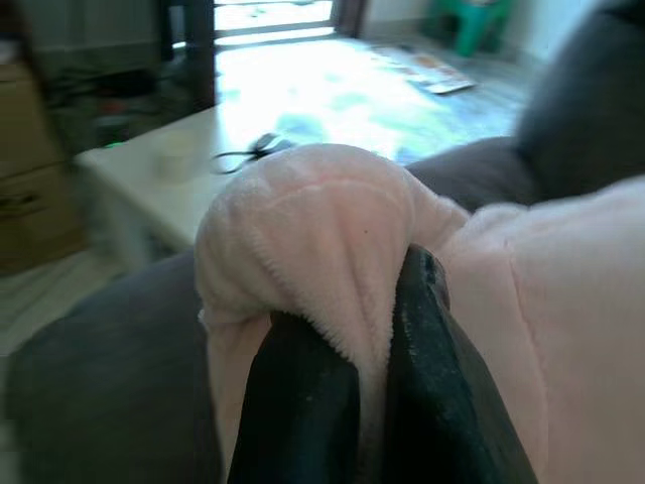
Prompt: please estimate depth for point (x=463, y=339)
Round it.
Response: approximately 0.06m

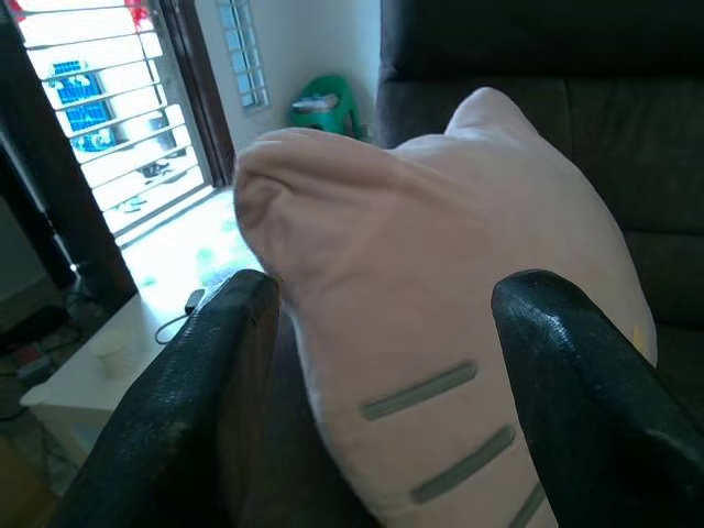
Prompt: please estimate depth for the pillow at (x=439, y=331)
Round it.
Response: approximately 0.27m

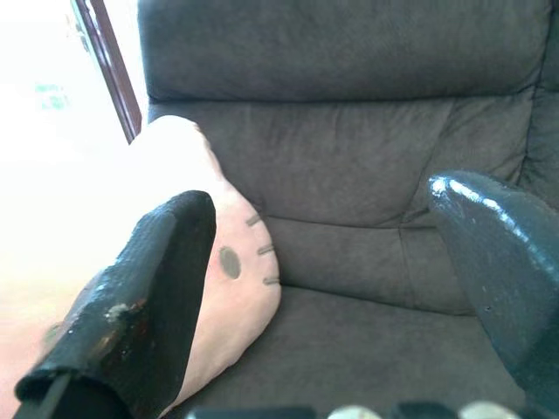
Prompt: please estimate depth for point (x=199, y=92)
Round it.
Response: approximately 0.63m

